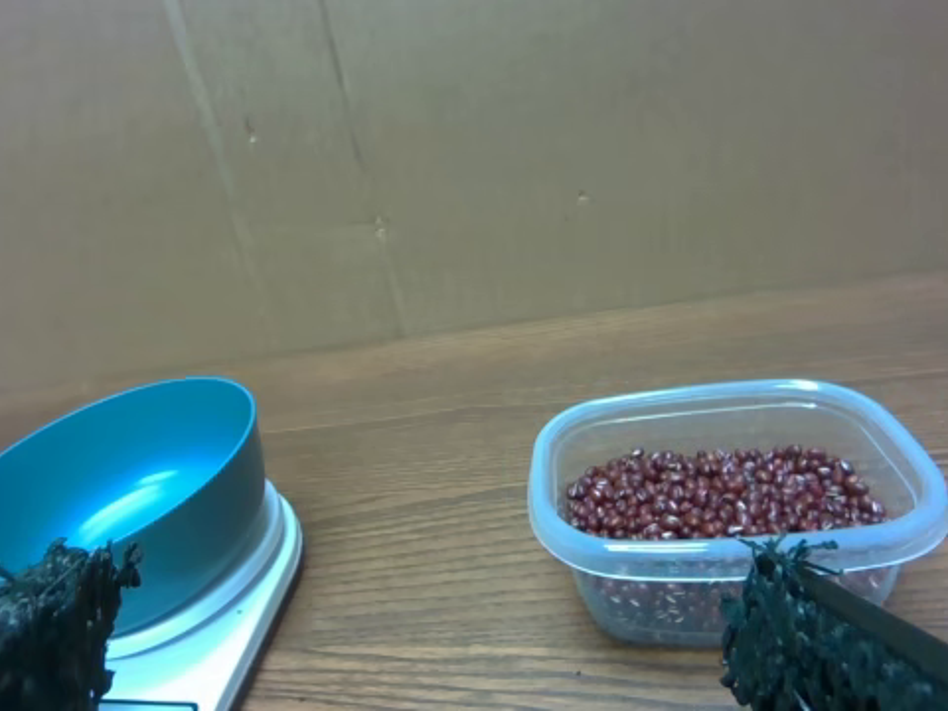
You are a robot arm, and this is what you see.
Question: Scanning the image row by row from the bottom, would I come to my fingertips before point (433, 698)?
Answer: No

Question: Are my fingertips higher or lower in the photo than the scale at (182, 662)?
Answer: Higher

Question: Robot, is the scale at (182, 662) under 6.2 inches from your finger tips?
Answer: No

